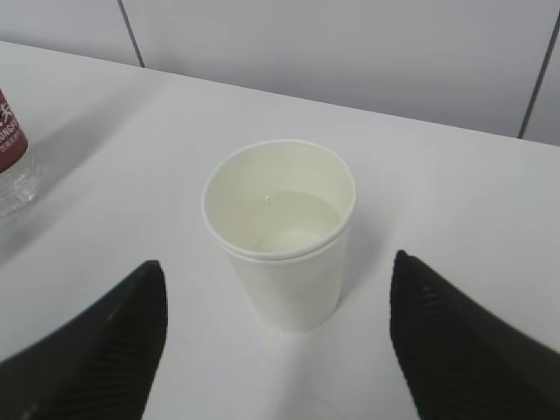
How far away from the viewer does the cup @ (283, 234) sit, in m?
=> 0.293 metres
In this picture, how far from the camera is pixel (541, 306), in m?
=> 0.239 metres
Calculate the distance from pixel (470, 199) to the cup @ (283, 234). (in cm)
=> 13.2 centimetres
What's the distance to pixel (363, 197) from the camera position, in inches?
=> 12.3 inches
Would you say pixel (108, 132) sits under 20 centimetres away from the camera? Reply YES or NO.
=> NO
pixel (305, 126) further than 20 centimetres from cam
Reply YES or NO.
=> YES
